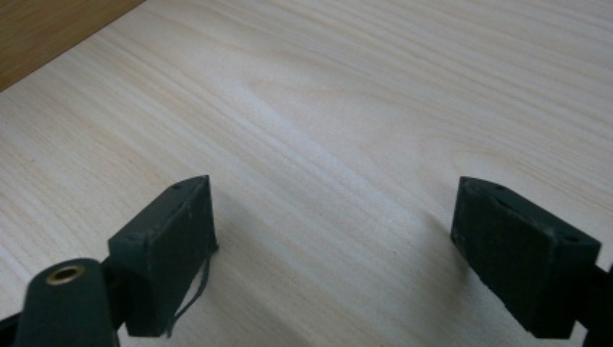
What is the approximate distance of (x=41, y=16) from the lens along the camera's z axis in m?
0.13

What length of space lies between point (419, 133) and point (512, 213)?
60 mm

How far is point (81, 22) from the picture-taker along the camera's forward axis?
0.14 m

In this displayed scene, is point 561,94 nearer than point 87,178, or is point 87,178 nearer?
point 87,178

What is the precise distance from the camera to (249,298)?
93 mm

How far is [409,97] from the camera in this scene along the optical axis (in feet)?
0.43

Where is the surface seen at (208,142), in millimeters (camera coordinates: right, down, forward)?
(-37, -12, 121)

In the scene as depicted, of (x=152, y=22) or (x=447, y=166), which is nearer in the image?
(x=447, y=166)

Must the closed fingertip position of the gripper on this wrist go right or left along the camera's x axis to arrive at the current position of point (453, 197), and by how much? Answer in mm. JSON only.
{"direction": "right", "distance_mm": 43}

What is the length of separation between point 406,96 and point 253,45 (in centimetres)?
7.5

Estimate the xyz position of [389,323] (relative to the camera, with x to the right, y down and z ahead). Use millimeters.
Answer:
(24, 43, 90)

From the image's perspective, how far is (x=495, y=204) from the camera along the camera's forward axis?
73mm

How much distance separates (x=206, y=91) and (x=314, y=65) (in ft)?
0.16

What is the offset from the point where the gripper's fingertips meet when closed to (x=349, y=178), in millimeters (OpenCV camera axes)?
(7, -7, 1)

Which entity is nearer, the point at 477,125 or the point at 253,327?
the point at 253,327

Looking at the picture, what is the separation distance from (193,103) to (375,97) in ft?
0.25

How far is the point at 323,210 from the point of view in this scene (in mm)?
107

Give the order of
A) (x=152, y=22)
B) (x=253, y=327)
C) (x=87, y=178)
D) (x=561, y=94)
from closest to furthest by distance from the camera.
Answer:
1. (x=253, y=327)
2. (x=87, y=178)
3. (x=561, y=94)
4. (x=152, y=22)

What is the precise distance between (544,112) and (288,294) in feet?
0.41

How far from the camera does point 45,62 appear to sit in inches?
5.55

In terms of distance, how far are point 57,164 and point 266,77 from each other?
8.8cm

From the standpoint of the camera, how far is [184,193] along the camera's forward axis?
7.8 cm

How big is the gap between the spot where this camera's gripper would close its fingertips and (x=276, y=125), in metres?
0.04

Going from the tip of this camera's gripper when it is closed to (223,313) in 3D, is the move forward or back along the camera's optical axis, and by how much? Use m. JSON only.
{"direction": "back", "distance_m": 0.021}

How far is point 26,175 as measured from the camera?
0.11 meters

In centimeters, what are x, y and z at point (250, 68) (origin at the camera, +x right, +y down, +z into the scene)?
(-2.4, -4.8, 14.1)

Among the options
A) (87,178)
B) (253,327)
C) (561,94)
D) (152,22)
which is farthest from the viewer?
(152,22)
